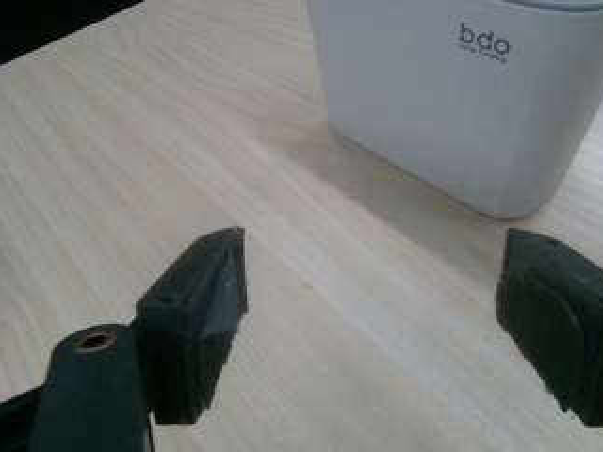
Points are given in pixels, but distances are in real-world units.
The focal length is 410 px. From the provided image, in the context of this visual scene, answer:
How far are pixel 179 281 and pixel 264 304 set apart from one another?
5.12 inches

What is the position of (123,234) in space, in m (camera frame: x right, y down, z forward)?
(-0.102, 0.005, 0.246)

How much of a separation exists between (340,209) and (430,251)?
5.5 cm

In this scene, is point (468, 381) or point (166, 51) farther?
point (166, 51)

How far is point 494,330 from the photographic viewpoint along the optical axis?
174 mm

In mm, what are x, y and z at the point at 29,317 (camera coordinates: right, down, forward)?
(-139, 47, 222)

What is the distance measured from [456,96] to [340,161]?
0.096 m

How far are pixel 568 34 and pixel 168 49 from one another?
0.338m

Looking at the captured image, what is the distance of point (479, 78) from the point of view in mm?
154

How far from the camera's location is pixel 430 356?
0.565 feet

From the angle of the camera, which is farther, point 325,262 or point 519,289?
point 325,262

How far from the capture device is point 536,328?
0.081m

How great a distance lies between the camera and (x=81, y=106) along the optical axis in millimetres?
339

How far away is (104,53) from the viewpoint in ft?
1.280

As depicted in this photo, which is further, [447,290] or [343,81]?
[343,81]

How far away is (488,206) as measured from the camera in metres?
0.200

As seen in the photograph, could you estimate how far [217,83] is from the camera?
329 millimetres
